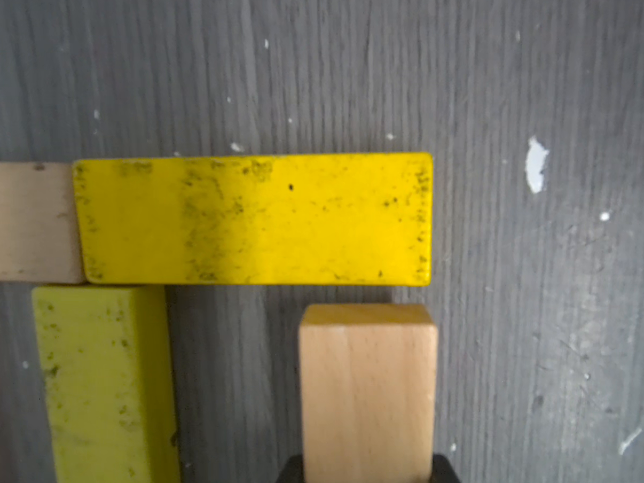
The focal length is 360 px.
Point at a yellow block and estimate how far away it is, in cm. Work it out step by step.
Location: (307, 217)
Edges: (78, 219), (431, 219)
Size in pixels = 431 - 78 = 353 px
Real size ≈ 9.0 cm
Distance from the camera = focal length · real size / size in pixels = 360 · 9.0 / 353 = 9.2 cm
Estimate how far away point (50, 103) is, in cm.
10.2
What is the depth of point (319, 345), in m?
0.07
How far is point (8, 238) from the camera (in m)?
0.09
